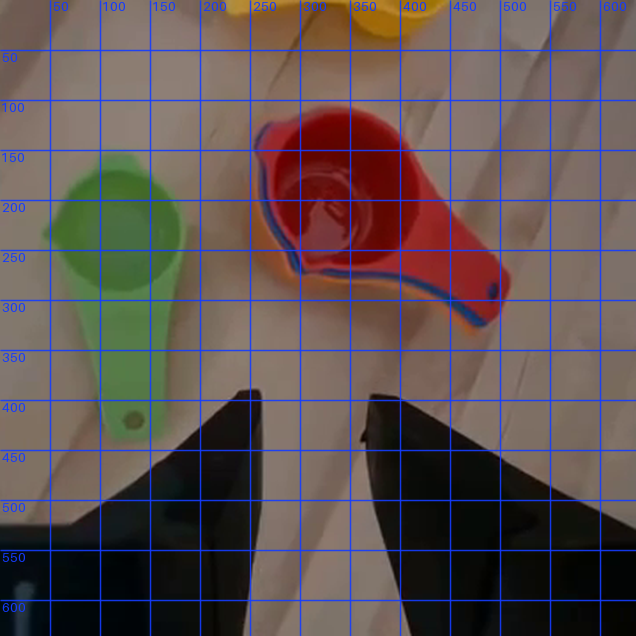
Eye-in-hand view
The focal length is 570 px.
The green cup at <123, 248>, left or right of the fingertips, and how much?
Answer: left by 8.3 cm
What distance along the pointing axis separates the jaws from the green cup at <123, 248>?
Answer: 17.8 cm
